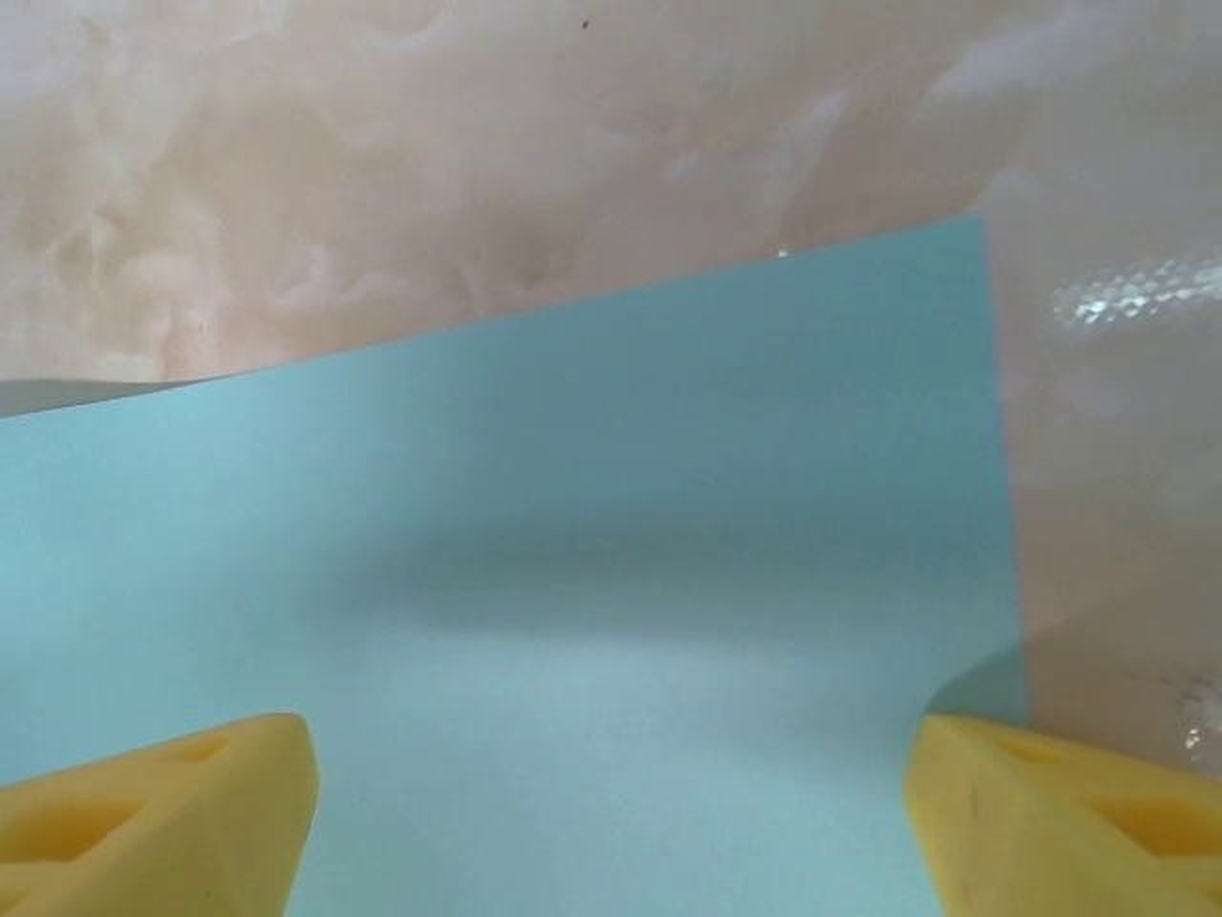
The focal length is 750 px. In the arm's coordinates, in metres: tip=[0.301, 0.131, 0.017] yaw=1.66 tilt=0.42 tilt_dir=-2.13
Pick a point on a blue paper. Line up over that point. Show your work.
Blue paper: pixel (613, 583)
Where the gripper would land: (644, 705)
Gap right in the picture ≈ -0.004 m
Gap up in the picture ≈ 0.018 m
Picture right, in the arm's axes = (cos(yaw), sin(yaw)) = (cos(1.66), sin(1.66)) = (-0.089, 0.996)
Picture up, in the arm's axes = (-sin(yaw), cos(yaw)) = (-0.996, -0.089)
Move = gap right · picture right + gap up · picture up = -0.004 · (-0.089, 0.996) + 0.018 · (-0.996, -0.089) = (-0.018, -0.006) m
Target = tip + move = (0.301, 0.131) + (-0.018, -0.006) = (0.283, 0.125) m
Distance to move = √((-0.018)² + (-0.006)²) = 0.019 m
Lined up to begin with (within 0.02 m)? 0.019 < 0.02, so yes
